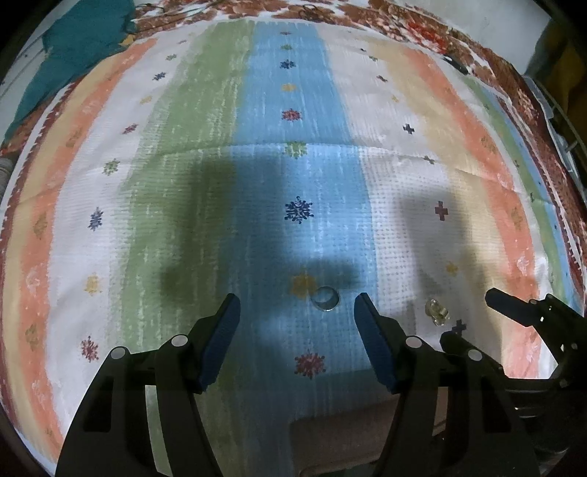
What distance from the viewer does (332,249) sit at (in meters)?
0.171

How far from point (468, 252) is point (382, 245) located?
0.108 m

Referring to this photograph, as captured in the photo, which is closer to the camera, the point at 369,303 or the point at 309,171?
the point at 369,303

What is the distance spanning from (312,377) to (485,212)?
0.266 meters

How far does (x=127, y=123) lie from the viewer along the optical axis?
18.4 cm

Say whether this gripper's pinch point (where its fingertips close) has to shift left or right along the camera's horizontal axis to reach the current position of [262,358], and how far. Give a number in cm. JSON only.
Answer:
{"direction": "left", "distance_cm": 2.4}

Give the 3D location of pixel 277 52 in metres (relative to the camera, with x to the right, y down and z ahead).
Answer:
(-0.030, -0.288, 0.251)

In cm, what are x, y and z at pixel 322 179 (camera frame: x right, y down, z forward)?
(2.1, -5.3, 18.6)

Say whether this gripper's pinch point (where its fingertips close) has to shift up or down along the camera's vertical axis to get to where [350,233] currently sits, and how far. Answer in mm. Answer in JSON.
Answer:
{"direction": "up", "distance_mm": 42}

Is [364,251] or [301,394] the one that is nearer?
[301,394]

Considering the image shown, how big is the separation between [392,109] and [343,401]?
0.317m

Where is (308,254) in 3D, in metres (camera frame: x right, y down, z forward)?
(0.008, 0.009, 0.168)

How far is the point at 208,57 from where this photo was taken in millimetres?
235

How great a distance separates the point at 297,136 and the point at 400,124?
0.133m

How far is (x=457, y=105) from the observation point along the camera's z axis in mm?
282

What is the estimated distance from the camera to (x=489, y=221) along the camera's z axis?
0.202 meters

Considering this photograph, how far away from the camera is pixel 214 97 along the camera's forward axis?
8.20 inches

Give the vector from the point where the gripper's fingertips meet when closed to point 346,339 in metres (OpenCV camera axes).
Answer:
(0.036, 0.036, 0.022)

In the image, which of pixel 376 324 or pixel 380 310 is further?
pixel 380 310

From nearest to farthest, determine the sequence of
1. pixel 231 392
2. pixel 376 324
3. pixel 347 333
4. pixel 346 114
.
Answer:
pixel 376 324, pixel 231 392, pixel 347 333, pixel 346 114

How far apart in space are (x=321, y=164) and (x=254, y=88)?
137 millimetres

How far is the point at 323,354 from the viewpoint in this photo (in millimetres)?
147

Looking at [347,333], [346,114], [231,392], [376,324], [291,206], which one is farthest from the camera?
[346,114]

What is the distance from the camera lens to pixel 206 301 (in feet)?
0.480

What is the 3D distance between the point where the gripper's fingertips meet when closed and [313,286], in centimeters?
3.3

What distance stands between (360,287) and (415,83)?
14.20 inches

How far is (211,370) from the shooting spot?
74mm
